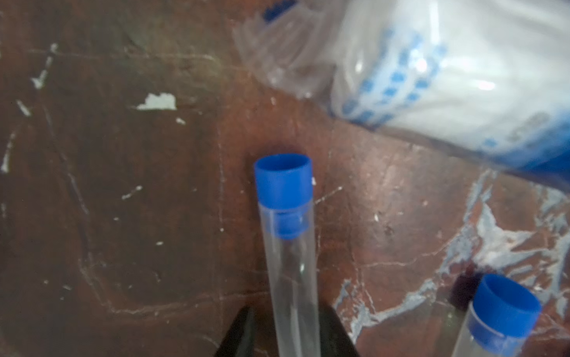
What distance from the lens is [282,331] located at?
9.5 cm

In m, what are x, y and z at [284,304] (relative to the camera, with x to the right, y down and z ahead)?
(0.000, 0.040, 0.090)

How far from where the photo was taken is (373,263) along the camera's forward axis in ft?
0.29

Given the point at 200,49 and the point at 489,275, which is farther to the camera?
the point at 489,275

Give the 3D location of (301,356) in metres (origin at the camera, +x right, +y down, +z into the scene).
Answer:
(0.006, 0.060, 0.095)

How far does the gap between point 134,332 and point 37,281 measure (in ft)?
0.13

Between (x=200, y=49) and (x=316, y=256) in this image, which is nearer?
(x=200, y=49)

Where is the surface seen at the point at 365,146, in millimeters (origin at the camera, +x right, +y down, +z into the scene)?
(24, -9, 76)

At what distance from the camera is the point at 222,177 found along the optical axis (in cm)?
8.1

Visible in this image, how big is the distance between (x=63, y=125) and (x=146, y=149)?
0.080 ft

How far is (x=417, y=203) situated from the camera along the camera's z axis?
0.269 feet

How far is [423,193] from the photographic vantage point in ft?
0.27

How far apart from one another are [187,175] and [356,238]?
5.8cm

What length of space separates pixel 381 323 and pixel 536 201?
64 mm

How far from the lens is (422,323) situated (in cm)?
9.8

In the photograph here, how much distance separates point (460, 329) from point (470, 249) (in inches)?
1.25

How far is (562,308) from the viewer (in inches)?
3.70

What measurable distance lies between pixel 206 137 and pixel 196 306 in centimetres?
6.1

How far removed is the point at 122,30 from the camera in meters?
0.07

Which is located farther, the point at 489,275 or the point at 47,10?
the point at 489,275

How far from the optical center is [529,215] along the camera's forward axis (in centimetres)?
8.2
